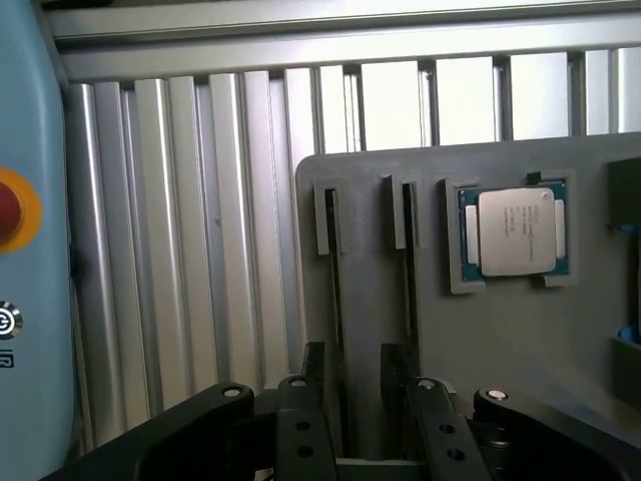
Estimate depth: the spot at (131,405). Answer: Looks like 22.2 centimetres.
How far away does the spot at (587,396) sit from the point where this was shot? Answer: About 21.2 centimetres from the camera.
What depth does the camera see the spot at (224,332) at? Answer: Its depth is about 22.1 centimetres.
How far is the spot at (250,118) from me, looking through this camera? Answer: 21.5 centimetres, roughly.
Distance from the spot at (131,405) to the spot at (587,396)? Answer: 25.3 centimetres
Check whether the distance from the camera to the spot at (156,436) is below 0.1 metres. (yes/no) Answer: Yes
